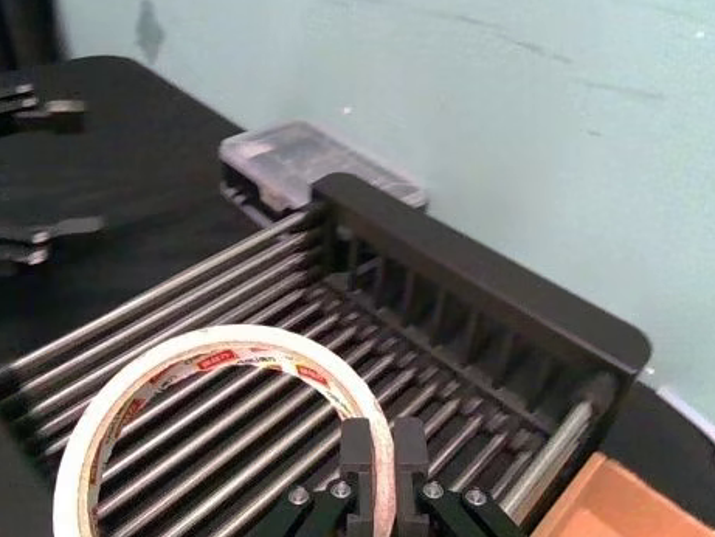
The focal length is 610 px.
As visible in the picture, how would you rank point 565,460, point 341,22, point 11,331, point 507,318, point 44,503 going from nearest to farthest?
1. point 44,503
2. point 565,460
3. point 507,318
4. point 11,331
5. point 341,22

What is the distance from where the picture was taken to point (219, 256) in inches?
13.46

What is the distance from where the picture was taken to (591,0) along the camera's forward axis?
320 mm

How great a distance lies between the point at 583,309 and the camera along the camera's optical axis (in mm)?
308

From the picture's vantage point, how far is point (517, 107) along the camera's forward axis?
38.2 cm

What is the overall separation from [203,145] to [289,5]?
0.166 m

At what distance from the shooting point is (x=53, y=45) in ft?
3.417

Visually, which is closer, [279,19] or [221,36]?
[279,19]

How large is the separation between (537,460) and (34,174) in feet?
1.612

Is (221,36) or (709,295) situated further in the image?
(221,36)

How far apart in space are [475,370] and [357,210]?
0.118 m

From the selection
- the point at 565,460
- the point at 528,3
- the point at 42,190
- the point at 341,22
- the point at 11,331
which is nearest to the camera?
the point at 565,460

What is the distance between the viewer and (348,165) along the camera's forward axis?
19.19 inches

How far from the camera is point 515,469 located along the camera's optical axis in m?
0.323

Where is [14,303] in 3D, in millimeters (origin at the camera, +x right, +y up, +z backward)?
(-232, -24, -413)

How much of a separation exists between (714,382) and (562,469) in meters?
0.126

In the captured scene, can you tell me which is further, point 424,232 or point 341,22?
point 341,22

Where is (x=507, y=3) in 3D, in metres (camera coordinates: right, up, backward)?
(0.090, 0.159, -0.359)

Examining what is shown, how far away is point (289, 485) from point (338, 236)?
170 millimetres

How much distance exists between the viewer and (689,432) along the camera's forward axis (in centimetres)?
36.0

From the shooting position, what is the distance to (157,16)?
2.322ft

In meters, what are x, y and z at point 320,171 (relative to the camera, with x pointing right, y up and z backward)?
(-0.029, 0.077, -0.479)

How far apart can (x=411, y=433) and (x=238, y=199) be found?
0.378 metres
